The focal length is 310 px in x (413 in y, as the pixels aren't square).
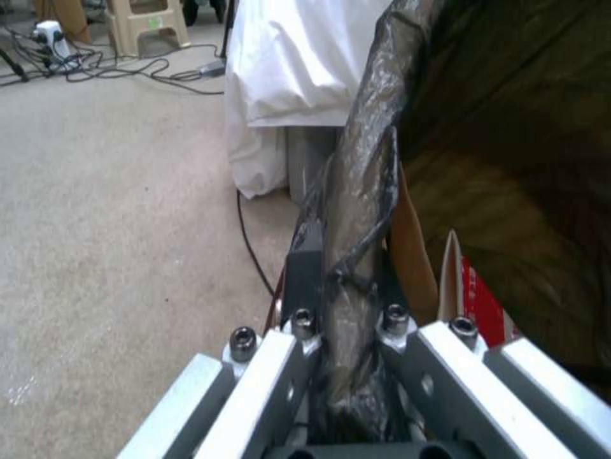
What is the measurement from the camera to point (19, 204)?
751 mm

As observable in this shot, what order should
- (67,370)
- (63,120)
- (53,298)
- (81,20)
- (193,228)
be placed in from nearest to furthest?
(67,370), (53,298), (193,228), (63,120), (81,20)

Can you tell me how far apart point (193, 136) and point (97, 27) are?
135.9 centimetres

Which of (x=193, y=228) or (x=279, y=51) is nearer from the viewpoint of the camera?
(x=279, y=51)

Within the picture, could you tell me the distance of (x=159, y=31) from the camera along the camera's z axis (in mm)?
1547

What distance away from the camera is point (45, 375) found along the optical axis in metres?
0.476

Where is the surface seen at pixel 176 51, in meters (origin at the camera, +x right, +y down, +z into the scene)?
(-0.650, -0.683, 1.563)

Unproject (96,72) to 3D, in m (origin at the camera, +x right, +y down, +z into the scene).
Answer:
(-0.921, -0.525, 1.360)

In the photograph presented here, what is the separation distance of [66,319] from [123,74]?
1094 millimetres

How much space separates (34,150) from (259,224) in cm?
75.3

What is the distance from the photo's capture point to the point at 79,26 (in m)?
1.623

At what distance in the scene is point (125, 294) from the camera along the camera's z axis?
58.2cm

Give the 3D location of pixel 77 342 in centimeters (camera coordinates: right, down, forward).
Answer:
(-37.8, 13.8, 51.3)

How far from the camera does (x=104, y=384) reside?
1.540 ft

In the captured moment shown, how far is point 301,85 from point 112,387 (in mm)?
475

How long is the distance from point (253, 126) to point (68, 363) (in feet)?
1.385

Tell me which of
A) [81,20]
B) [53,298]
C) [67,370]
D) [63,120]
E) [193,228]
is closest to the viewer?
[67,370]

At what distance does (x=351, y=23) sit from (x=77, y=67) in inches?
56.13

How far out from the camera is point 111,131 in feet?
3.310

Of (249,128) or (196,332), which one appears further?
(249,128)

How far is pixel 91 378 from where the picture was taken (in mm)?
475

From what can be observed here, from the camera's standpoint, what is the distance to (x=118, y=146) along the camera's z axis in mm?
942

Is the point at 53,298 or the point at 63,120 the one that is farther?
the point at 63,120
